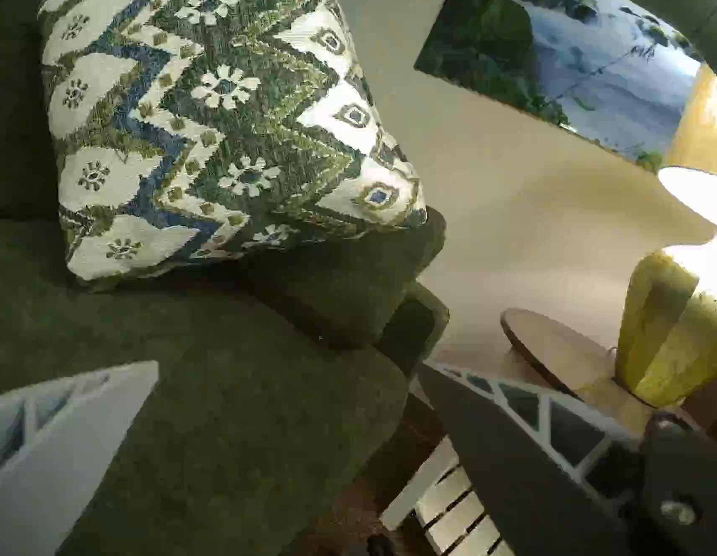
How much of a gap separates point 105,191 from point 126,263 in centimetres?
8.7

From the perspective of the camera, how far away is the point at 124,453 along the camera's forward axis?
30.1 cm

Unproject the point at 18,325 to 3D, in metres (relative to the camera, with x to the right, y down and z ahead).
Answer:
(-0.335, 0.052, 0.341)

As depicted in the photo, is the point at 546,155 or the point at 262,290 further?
the point at 546,155

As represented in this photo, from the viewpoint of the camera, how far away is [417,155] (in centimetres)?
163.6

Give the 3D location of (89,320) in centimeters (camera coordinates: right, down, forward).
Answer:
(-29.3, 5.0, 40.4)

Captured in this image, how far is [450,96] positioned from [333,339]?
1.294 metres

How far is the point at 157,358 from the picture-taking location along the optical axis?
1.345 ft

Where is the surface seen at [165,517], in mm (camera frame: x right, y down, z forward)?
(-145, 190, 290)

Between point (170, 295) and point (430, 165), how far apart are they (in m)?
1.305

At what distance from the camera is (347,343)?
0.595m

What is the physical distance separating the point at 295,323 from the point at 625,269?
1.233 metres

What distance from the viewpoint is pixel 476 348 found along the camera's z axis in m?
1.616

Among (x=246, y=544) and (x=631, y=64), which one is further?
(x=631, y=64)

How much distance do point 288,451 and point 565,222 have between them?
1328 mm

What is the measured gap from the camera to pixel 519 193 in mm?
1487

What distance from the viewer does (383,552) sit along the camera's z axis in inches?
30.77

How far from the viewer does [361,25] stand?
1655 mm

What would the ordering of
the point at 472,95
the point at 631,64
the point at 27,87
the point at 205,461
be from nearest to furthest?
the point at 205,461
the point at 27,87
the point at 631,64
the point at 472,95

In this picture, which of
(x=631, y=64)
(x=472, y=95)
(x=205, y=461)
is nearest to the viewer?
(x=205, y=461)

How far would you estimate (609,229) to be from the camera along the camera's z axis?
1372mm

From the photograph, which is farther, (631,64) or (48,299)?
(631,64)

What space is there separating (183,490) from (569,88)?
158.4 cm
